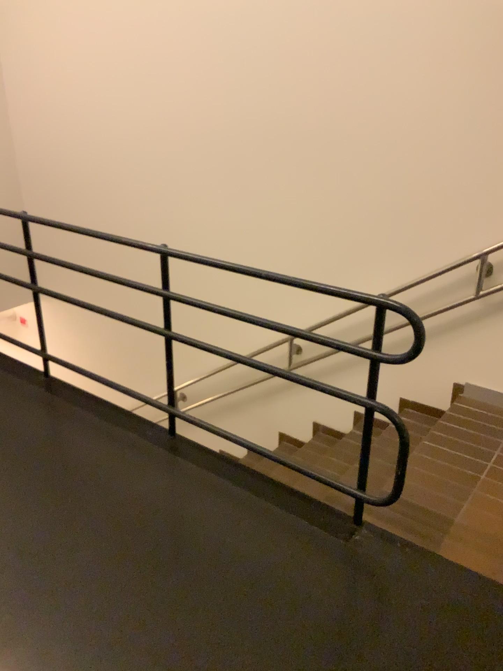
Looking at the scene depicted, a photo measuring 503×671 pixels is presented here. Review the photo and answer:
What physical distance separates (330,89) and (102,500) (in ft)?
7.26

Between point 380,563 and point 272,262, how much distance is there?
1975 millimetres

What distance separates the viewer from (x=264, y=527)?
2.04m

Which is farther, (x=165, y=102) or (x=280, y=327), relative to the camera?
(x=165, y=102)

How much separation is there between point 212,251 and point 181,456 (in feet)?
5.43

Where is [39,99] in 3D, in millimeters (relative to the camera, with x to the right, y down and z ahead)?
(-1595, -1725, 4242)

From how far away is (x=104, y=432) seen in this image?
257 centimetres

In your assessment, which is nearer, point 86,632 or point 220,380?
point 86,632

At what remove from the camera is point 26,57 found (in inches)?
165

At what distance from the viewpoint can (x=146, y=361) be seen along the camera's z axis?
15.1 feet

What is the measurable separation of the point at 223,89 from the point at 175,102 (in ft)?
1.26

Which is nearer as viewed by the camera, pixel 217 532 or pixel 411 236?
pixel 217 532

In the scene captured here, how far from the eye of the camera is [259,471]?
247 cm

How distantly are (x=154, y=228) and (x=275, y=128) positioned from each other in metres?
1.26

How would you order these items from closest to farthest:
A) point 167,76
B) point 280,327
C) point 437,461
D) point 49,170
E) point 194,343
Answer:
1. point 280,327
2. point 194,343
3. point 437,461
4. point 167,76
5. point 49,170

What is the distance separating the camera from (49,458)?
7.84ft

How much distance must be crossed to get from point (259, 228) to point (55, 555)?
2.16 m

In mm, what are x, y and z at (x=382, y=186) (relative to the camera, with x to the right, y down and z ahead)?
(667, -717, 2836)

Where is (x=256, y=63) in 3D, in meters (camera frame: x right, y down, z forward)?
(0.03, -1.44, 3.05)

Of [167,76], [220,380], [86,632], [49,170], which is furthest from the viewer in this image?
[49,170]

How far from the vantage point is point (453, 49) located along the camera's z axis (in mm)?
2438

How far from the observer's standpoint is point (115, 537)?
1.98m

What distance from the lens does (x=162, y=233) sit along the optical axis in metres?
3.95
